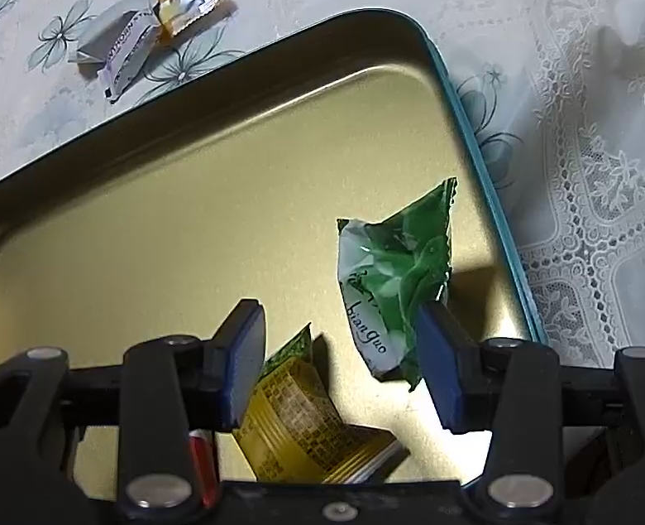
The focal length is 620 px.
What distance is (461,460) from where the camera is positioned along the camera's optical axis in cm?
19.9

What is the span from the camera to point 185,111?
0.978 ft

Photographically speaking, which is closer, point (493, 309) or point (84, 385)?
point (84, 385)

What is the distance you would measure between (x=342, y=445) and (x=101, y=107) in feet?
0.93

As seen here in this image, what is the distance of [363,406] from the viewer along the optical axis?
0.22m

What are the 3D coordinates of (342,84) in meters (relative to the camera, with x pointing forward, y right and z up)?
(0.284, 0.009, 0.084)

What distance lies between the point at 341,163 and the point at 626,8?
147 mm

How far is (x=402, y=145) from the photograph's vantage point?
10.13 inches

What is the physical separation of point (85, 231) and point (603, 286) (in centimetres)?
26.0

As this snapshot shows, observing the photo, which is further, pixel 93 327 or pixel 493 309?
pixel 93 327

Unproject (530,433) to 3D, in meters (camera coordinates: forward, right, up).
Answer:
(0.071, 0.025, -0.021)

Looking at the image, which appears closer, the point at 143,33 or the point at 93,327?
the point at 93,327

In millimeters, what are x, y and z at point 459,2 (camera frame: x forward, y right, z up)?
(281, 68, 127)

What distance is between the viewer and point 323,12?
321mm

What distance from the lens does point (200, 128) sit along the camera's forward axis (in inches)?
12.02

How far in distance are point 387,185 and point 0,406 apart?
0.638ft

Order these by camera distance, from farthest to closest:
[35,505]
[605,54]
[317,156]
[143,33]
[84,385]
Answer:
[143,33] → [317,156] → [605,54] → [84,385] → [35,505]

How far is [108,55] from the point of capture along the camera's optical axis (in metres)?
0.37

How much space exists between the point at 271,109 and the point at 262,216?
58 millimetres

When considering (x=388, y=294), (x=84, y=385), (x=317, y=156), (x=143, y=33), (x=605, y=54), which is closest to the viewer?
(x=84, y=385)

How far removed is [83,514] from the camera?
5.5 cm

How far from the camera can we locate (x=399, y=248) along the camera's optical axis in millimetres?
197

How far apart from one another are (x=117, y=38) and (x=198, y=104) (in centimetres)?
13.9
